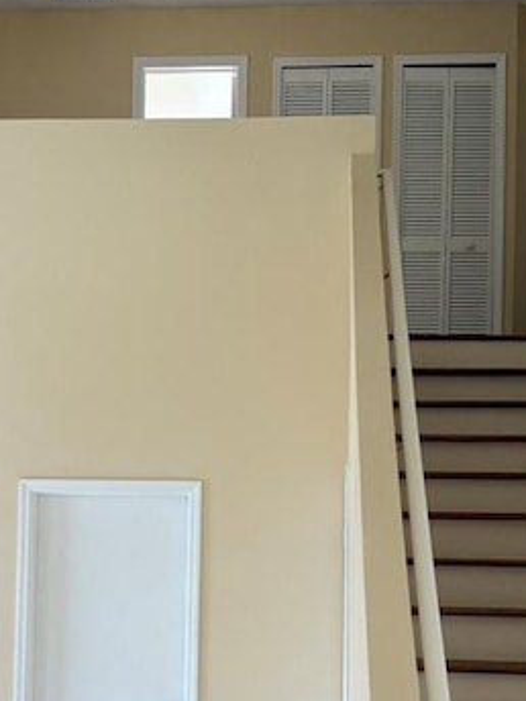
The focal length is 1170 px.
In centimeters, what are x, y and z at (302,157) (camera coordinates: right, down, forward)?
(18, -85, 546)

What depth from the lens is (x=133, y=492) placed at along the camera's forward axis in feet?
17.3

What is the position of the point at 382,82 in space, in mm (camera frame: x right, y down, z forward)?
(730, -1613, 7477)

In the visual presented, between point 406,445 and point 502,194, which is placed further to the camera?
point 502,194

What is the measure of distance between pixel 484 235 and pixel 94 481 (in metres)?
3.15

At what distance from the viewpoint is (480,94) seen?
7.39m

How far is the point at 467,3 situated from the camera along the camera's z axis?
24.6ft

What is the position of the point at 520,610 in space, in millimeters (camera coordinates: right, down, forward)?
(912, 918, 4062)

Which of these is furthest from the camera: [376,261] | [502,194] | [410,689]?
[502,194]

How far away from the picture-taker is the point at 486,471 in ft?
15.8

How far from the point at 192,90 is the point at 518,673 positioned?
499cm

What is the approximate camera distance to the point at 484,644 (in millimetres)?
4037

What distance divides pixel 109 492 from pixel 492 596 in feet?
6.14

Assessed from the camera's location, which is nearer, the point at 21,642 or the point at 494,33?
the point at 21,642

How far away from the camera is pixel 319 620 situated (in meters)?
5.07

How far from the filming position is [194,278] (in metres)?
5.41

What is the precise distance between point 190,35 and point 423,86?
1.49 metres

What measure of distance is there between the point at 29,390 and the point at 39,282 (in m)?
0.50

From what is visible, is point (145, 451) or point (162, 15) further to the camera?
point (162, 15)

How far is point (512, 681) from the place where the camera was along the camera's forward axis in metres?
3.81

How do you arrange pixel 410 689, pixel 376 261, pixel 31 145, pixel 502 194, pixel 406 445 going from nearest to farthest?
pixel 410 689
pixel 406 445
pixel 376 261
pixel 31 145
pixel 502 194

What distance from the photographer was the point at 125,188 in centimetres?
549

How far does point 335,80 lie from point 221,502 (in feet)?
10.9
